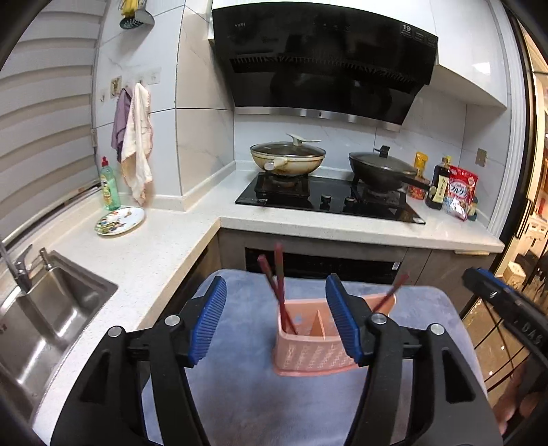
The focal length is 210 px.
(1) Which is closer: the spot at [161, 311], the spot at [224, 174]?
Solution: The spot at [161, 311]
(2) Give the depth of the spot at [294, 258] relative to the camera. Use centimetres. Roughly is fine. Write numbers in words.
Solution: Seventy-four centimetres
(3) Judging from the image, how far is the spot at [135, 270] from the spot at [242, 47]? Use centimetres. Roughly is fine. Write numbers in words.
Solution: Eighty-five centimetres
(4) Could you estimate how far the spot at [242, 47] is from the camera? Use centimetres. Roughly is fine. Write numbers in words.
Solution: Sixty-one centimetres
(5) Compute the depth of the spot at [195, 351] in camera coordinates. Use centimetres. Roughly is fine. Write numbers in words.
Solution: Six centimetres
